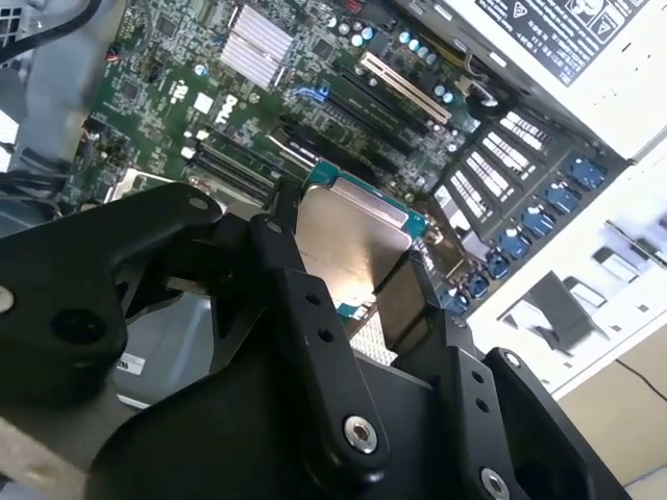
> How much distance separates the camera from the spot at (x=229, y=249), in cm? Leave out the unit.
10
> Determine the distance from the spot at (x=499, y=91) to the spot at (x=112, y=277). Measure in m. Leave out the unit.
0.30
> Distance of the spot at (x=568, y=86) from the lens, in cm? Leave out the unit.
20
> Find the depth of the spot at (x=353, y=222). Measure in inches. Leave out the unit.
5
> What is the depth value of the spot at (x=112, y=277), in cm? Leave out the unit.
7
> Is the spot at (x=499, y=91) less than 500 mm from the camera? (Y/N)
Y
